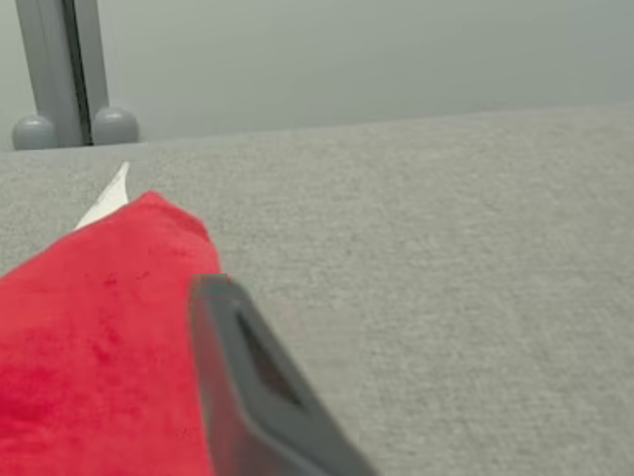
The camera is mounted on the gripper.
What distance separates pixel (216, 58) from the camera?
The range from the camera to pixel (216, 58) is 64.7 cm.
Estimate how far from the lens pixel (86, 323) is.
Relative to the camera, pixel (86, 323) sits at a depth of 23.0 cm.
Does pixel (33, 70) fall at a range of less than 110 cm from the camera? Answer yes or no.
Yes
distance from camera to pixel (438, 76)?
Pixel (438, 76) has a depth from the camera of 68.2 cm.
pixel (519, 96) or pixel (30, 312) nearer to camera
In this photo, of pixel (519, 96) and pixel (30, 312), the one closer to the camera is pixel (30, 312).
